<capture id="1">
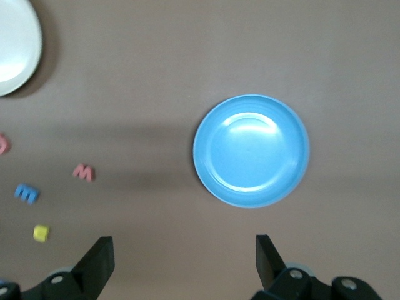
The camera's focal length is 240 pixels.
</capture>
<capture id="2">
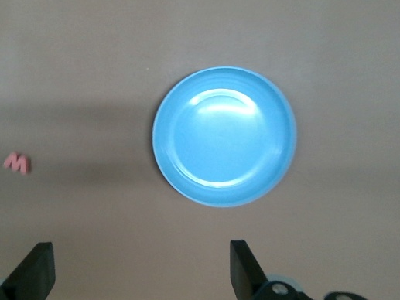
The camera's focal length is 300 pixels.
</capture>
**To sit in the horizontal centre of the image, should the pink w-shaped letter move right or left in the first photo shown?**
right

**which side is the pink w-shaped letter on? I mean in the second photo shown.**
left

